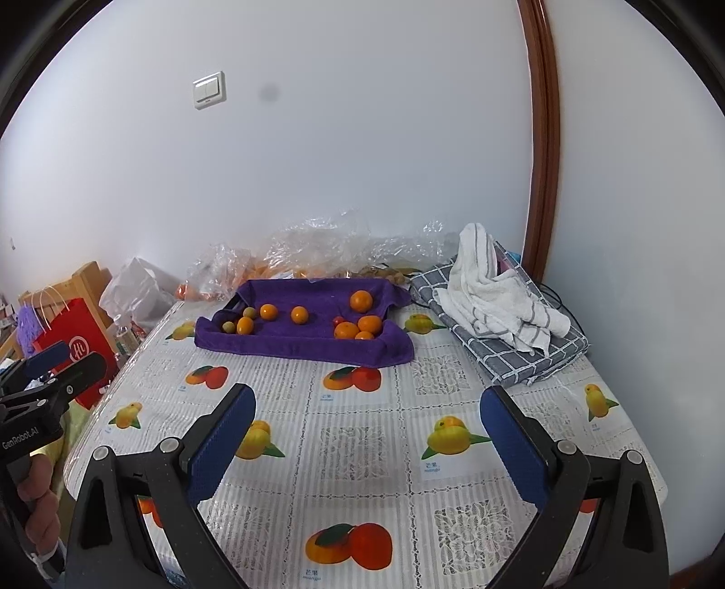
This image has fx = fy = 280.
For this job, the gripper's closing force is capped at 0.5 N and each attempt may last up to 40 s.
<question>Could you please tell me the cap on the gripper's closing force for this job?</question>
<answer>The closing force is capped at 0.5 N.</answer>
<question>What depth does the camera see the purple towel-lined tray at 290,347 at? In centimeters, please. A rough figure will do. Use a full sentence.</question>
<answer>The distance between the lens and the purple towel-lined tray at 290,347 is 43 cm.</answer>
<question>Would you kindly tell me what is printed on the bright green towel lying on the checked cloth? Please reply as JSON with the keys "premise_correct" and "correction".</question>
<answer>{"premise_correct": false, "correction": "The towel lying on the checked cloth is mostly white, not bright green."}</answer>
<question>If you stretched a string from the purple towel-lined tray at 290,347 straight to the grey checked cloth at 498,360, how long would it be? In centimeters, please. A rough figure will do. Use a full sentence.</question>
<answer>The distance from the purple towel-lined tray at 290,347 to the grey checked cloth at 498,360 is 32 cm.</answer>
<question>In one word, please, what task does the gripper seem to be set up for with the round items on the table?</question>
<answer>Picking</answer>
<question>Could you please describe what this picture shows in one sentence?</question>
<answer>A gripper with two open fingers faces a table with a fruit-patterned cover, on which sit a purple cloth-lined container of small round fruits, some clear plastic bags and a white towel on a grey checked cloth.</answer>
